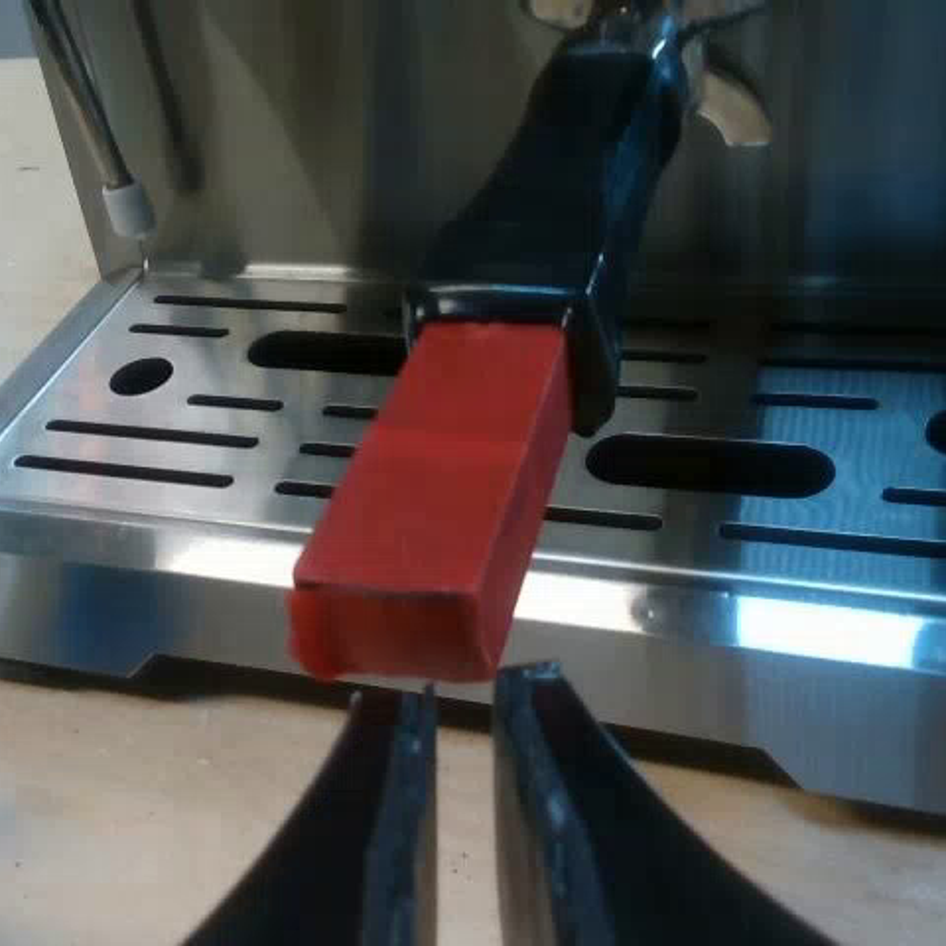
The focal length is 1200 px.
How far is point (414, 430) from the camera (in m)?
0.142
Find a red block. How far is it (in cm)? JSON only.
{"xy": [410, 570], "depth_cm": 12.5}
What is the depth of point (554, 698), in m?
0.101
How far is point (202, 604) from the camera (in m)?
0.295
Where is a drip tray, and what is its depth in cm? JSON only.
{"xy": [795, 560], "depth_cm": 25.5}
